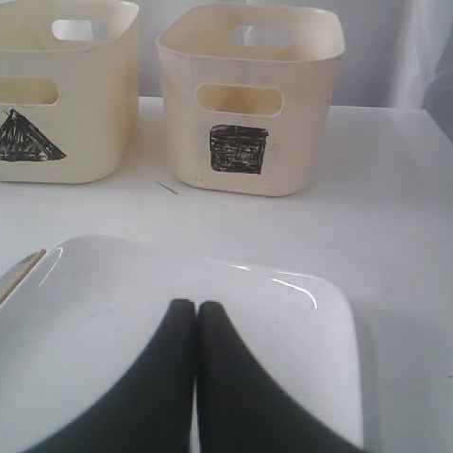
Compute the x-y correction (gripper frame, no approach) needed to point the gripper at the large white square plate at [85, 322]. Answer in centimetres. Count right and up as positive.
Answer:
(-8.5, -14.3)
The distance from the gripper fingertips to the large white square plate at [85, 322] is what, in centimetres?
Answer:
27.2
